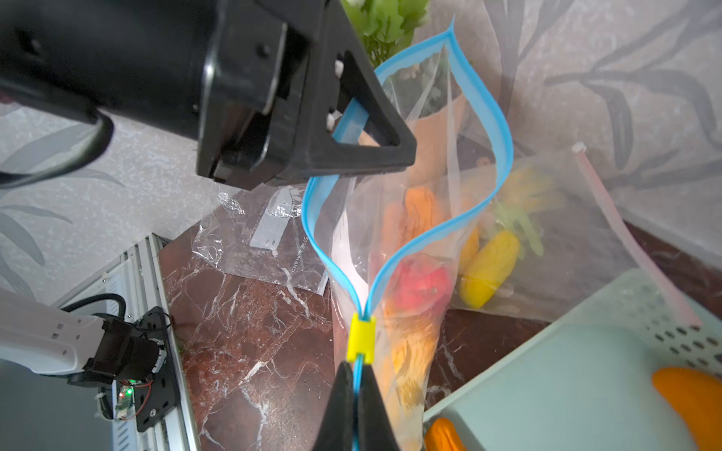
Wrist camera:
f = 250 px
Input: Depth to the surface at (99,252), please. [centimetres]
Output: I'd estimate 61.0 cm.
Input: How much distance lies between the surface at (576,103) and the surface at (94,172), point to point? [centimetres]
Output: Just about 89.3 cm.
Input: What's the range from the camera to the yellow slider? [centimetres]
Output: Around 8.6 cm.
